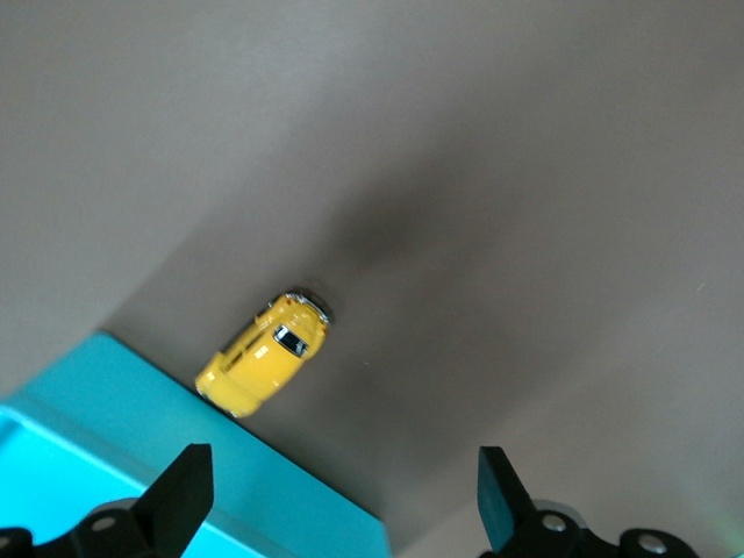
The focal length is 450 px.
Query: Sweeping sideways from the photo's centre, which direction gets you to the turquoise tray near (140, 459) before you hit the edge, right or left?
Result: left
Query: Would tapping the turquoise tray near (140, 459) from the left move it closer to the middle of the image?
Result: yes
